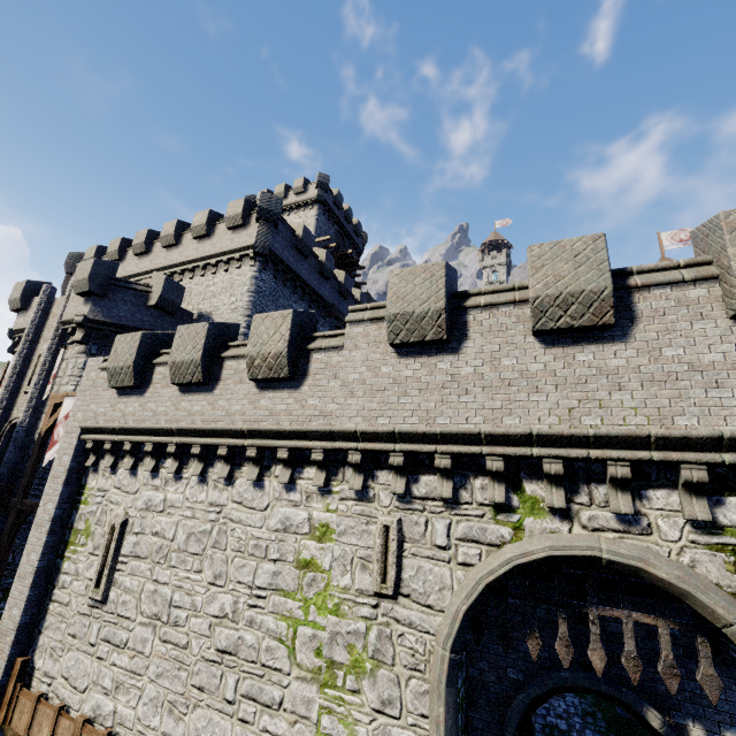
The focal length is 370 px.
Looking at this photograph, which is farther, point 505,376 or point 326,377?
point 326,377

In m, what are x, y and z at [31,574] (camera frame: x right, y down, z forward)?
(-10.35, 6.35, 11.33)

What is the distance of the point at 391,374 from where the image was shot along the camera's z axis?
27.5ft

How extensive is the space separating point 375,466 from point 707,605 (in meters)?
5.79

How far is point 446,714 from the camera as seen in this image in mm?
6258

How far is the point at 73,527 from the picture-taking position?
39.3 feet

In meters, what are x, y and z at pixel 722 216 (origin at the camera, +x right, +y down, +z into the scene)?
(5.97, -2.55, 6.20)

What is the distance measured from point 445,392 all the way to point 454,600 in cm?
388

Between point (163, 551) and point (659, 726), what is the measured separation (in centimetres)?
1167

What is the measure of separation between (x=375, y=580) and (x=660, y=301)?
7.57m

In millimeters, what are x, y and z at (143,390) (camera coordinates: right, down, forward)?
(-7284, 726, 11922)

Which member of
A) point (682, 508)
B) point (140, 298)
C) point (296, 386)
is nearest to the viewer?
point (682, 508)

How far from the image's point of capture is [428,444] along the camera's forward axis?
25.2 feet

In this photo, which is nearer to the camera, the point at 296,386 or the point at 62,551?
the point at 296,386

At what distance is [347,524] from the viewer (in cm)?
821

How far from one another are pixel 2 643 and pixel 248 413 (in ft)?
34.0

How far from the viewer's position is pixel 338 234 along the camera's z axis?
143ft

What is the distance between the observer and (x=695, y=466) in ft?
19.1

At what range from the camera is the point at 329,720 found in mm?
7141

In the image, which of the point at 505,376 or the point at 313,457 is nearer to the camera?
the point at 505,376

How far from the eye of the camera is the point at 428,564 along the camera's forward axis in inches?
287

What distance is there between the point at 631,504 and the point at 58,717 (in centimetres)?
1466

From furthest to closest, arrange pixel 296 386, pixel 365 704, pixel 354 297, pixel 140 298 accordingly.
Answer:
pixel 354 297
pixel 140 298
pixel 296 386
pixel 365 704
